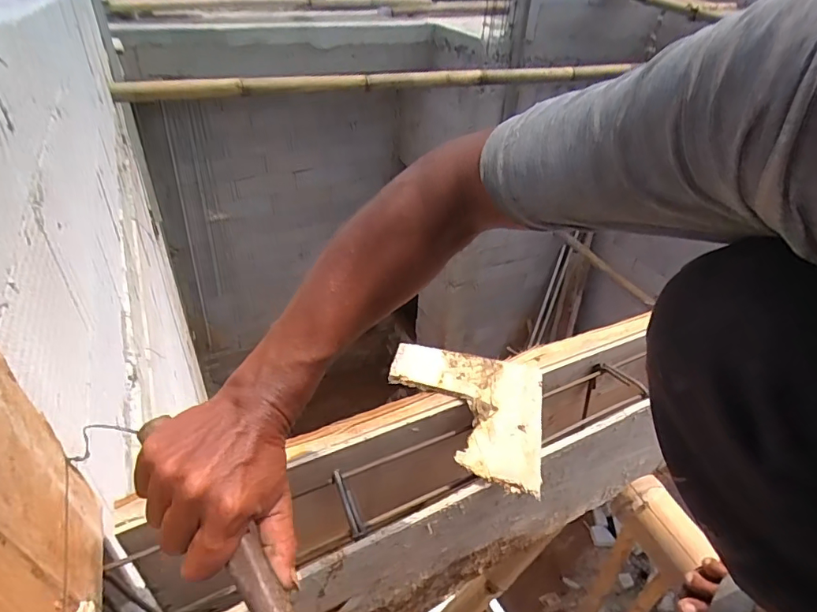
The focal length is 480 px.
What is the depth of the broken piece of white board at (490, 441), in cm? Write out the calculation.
Opposite edges: (388, 380), (542, 380)
Physical span: about 19.5 cm
Span in pixels = 542 - 388 = 154 px
Depth = focal length * physical span / span in pixels = 480 * 19.5 / 154 = 60.8 cm
